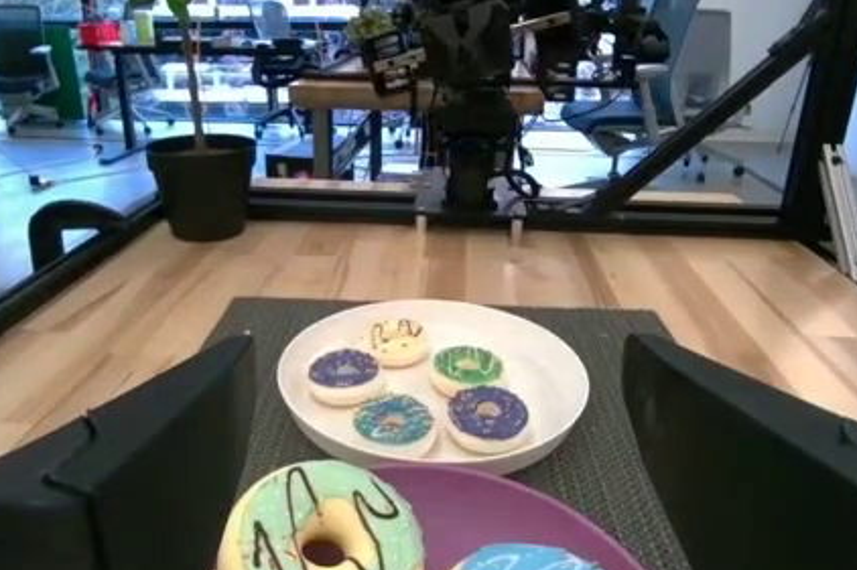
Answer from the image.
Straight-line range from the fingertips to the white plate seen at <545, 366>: thirty-six centimetres.
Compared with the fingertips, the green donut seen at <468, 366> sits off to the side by four centimetres right.
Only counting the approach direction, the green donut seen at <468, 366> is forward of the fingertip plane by twenty-eight centimetres.
